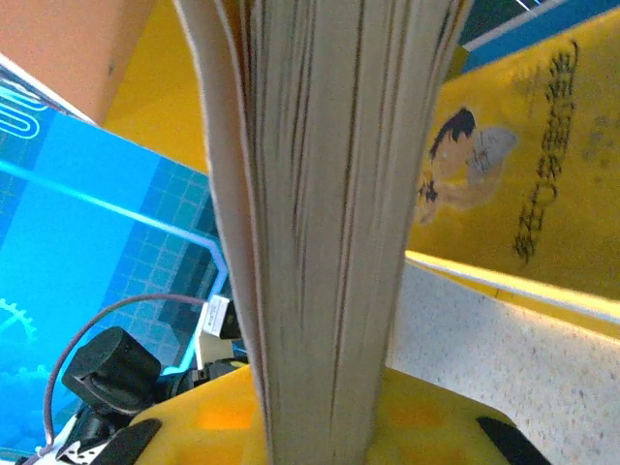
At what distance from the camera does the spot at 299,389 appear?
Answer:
About 5.2 centimetres
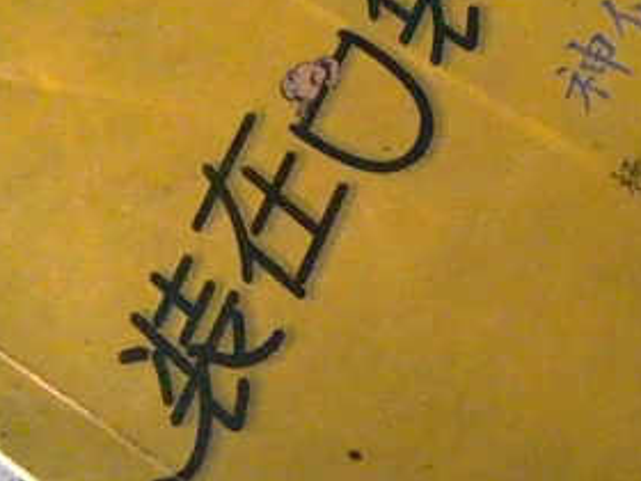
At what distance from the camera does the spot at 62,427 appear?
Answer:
About 8.5 centimetres
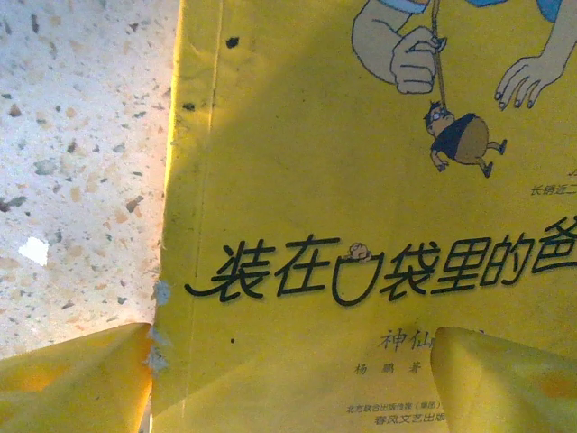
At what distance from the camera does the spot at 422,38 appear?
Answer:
About 7.7 centimetres
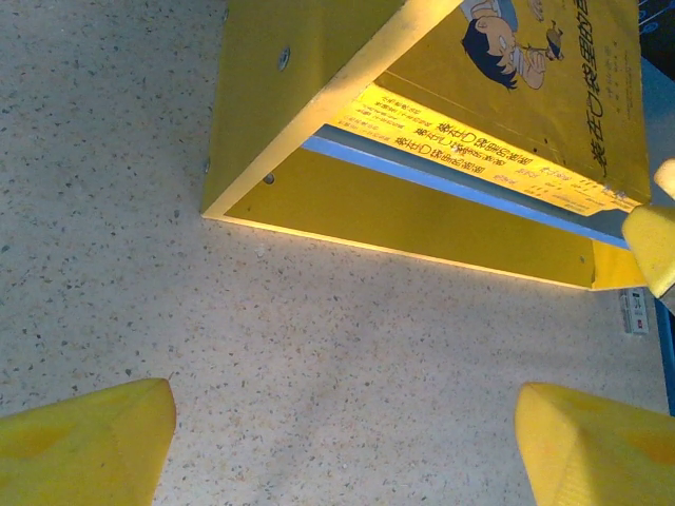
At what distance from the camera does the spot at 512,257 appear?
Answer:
About 44.4 centimetres
